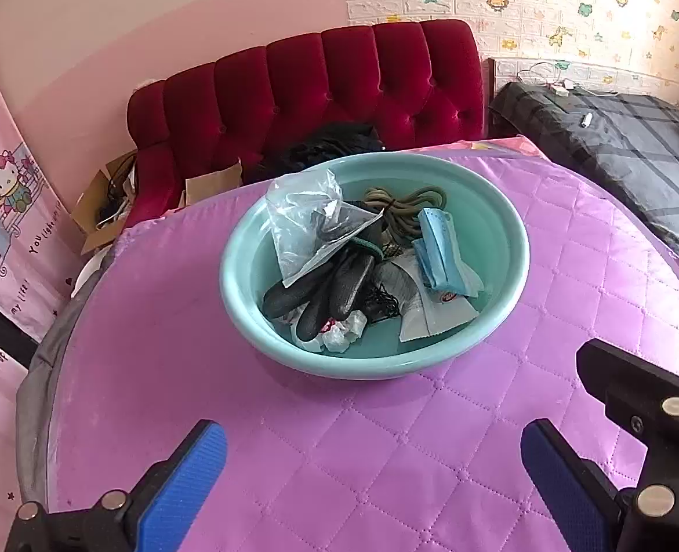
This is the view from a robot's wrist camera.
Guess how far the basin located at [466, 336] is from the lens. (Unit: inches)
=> The basin located at [466, 336] sits about 8.6 in away.
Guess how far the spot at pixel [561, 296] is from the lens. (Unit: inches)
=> The spot at pixel [561, 296] sits about 12.7 in away.
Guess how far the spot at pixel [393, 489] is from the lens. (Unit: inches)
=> The spot at pixel [393, 489] sits about 9.7 in away.
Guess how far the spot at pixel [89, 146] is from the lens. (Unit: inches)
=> The spot at pixel [89, 146] sits about 45.8 in away.
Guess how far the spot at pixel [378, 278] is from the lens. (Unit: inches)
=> The spot at pixel [378, 278] sits about 14.7 in away.
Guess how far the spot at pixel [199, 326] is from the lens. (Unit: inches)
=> The spot at pixel [199, 326] sits about 15.3 in away.
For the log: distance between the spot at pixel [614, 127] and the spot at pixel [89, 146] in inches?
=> The distance is about 81.2 in.
